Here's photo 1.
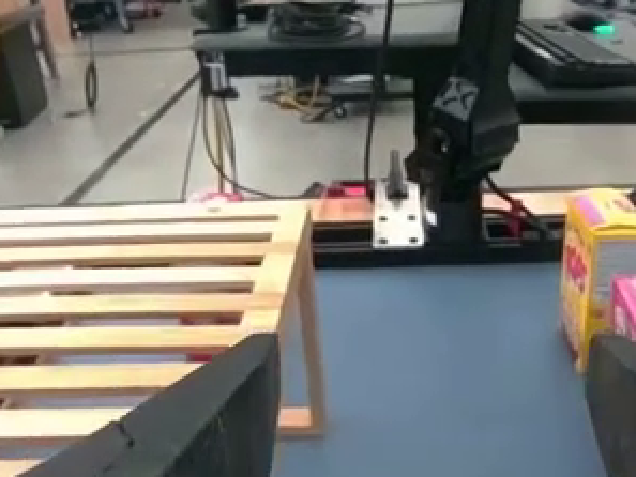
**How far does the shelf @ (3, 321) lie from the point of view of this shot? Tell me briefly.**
Maybe 32.9 centimeters.

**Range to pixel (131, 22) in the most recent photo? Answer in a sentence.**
The depth is 594.5 centimeters.

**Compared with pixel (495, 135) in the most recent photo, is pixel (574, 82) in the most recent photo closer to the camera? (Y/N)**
N.

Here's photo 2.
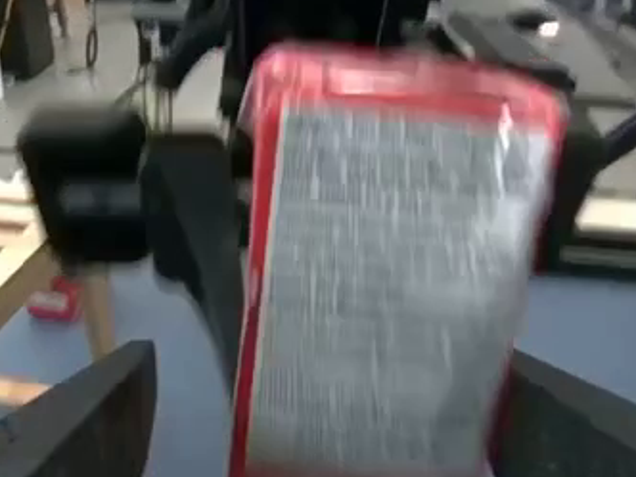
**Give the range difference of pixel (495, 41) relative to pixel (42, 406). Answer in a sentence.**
The gap is 101.2 centimeters.

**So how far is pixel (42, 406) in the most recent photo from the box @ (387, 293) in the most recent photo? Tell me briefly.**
About 4.7 centimeters.

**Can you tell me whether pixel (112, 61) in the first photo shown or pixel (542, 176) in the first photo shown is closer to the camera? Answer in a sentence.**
That would be pixel (542, 176) in the first photo shown.

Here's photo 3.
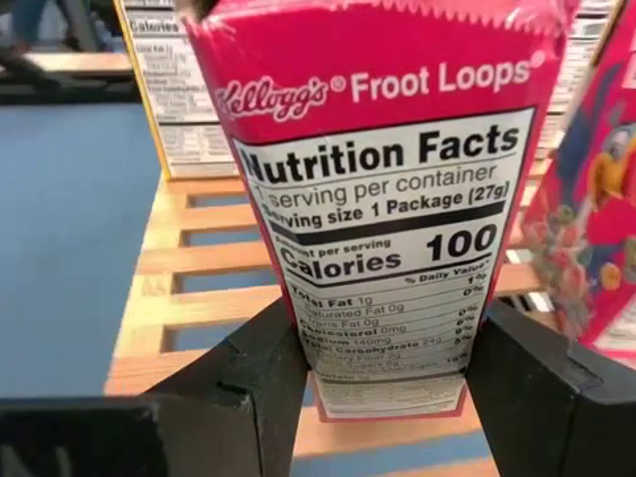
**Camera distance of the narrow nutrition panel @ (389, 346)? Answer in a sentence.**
The depth is 8.7 centimeters.

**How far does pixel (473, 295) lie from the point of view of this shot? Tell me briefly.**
Maybe 7.7 centimeters.

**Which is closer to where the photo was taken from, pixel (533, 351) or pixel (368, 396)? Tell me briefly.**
Closer: pixel (533, 351)

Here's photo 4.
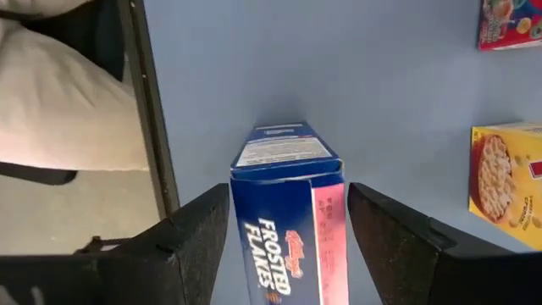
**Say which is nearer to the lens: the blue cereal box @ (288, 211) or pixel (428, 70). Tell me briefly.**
The blue cereal box @ (288, 211), by the look of it.

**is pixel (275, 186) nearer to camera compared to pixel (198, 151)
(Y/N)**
Y.

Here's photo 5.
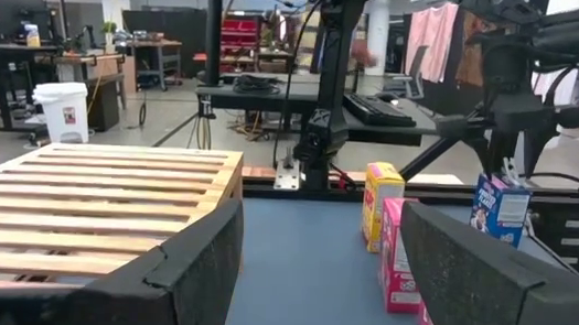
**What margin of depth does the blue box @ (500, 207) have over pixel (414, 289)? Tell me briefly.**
by 8.7 centimeters

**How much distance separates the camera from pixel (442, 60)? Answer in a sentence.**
That's 486.3 centimeters.

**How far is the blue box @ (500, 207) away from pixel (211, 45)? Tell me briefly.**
~97.9 centimeters

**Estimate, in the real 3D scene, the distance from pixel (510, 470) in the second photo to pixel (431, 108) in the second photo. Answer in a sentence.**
I'd say 5.4 centimeters.

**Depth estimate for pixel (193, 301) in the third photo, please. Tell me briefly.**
Close to 17.8 centimeters.

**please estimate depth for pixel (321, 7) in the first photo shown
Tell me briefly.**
Depth: 112.6 centimeters.

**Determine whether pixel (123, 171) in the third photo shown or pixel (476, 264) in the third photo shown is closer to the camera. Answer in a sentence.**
The closer one is pixel (476, 264) in the third photo shown.

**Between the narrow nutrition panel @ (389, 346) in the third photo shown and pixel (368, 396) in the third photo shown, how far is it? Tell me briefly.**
roughly 2.3 centimeters

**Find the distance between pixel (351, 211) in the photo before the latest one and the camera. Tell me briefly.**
Around 10.5 centimeters.

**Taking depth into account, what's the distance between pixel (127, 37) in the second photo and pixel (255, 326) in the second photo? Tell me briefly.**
Estimated: 530.1 centimeters.

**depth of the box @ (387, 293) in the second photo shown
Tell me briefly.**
Around 8.6 centimeters.

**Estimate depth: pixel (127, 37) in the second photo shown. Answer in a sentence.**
That's 489.6 centimeters.

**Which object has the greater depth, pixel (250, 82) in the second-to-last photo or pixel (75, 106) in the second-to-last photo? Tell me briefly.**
pixel (75, 106) in the second-to-last photo

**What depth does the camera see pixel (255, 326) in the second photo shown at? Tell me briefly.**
8.8 centimeters, roughly.

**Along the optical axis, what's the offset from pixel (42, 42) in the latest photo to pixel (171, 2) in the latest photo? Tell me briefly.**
Looks like 157.5 centimeters.

